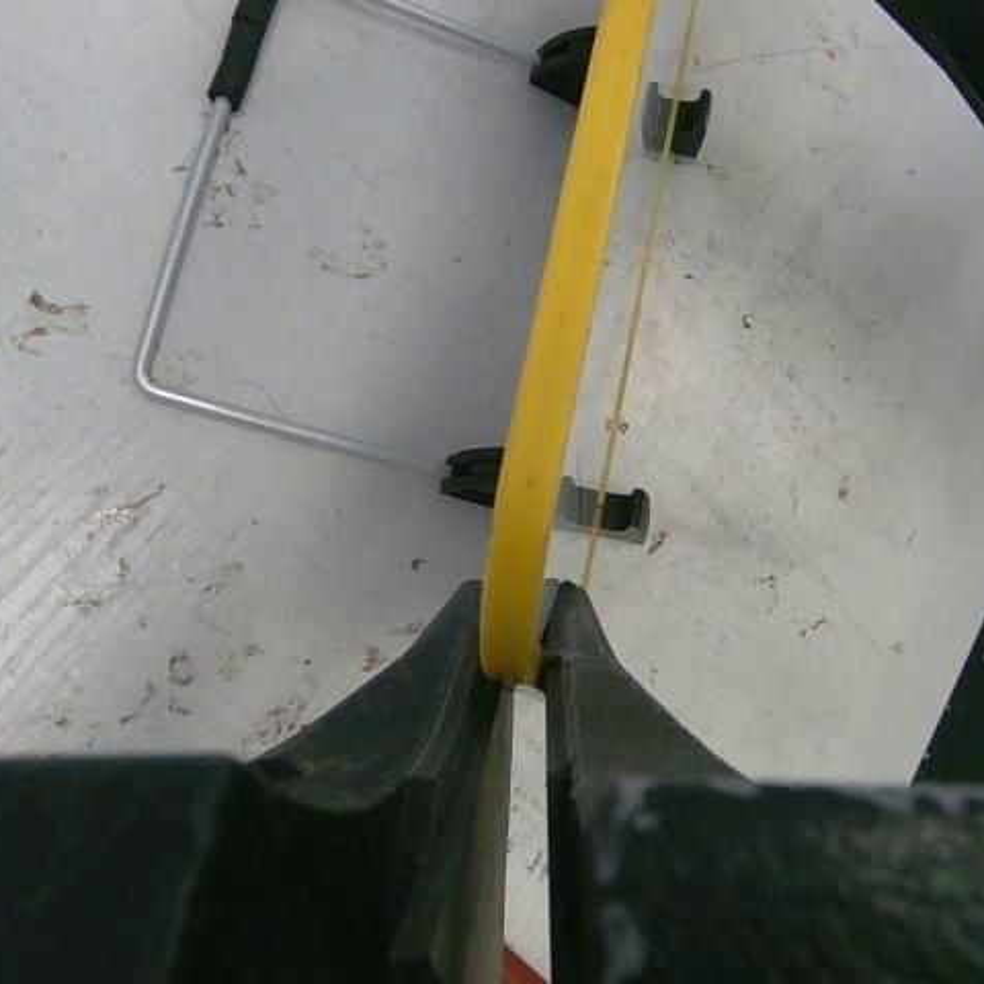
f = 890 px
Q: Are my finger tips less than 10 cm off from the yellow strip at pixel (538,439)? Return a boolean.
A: true
